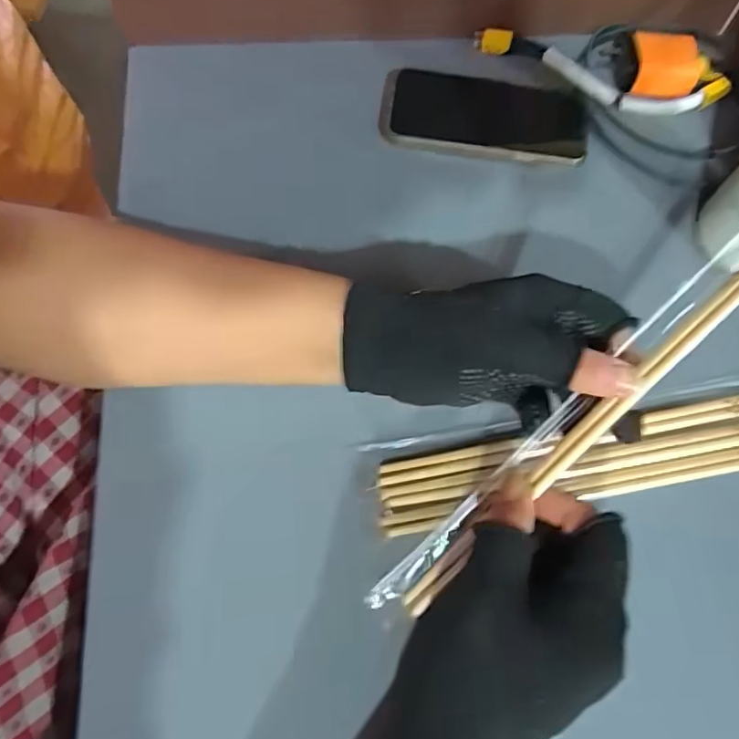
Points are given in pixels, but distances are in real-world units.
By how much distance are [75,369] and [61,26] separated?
49.19 inches

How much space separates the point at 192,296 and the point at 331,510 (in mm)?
130

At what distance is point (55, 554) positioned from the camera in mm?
357

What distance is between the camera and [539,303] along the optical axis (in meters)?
0.27

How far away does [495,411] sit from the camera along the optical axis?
33.6 centimetres

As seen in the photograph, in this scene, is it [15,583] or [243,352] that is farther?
[15,583]

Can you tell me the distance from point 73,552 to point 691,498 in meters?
0.39

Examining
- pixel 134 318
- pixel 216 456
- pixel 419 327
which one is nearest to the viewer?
pixel 419 327

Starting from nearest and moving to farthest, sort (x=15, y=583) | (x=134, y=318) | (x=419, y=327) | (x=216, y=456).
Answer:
(x=419, y=327) < (x=134, y=318) < (x=216, y=456) < (x=15, y=583)

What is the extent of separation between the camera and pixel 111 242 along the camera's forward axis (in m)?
0.31

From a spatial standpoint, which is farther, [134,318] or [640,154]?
[640,154]

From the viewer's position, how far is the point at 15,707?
0.35m

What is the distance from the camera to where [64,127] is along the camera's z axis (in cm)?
65.1

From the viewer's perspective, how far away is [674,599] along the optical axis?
369mm

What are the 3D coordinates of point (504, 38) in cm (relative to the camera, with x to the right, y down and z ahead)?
(10.9, -26.6, 43.0)

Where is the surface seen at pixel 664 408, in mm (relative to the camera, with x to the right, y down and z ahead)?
(179, 23, 332)

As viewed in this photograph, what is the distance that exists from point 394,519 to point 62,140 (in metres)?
0.59

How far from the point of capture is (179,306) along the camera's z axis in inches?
11.40

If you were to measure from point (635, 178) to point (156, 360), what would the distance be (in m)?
0.34

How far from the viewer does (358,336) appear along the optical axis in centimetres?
27.4

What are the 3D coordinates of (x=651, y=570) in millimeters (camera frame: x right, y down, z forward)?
(190, 134, 380)

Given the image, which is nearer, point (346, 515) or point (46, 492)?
point (346, 515)

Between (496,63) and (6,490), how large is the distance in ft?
1.51
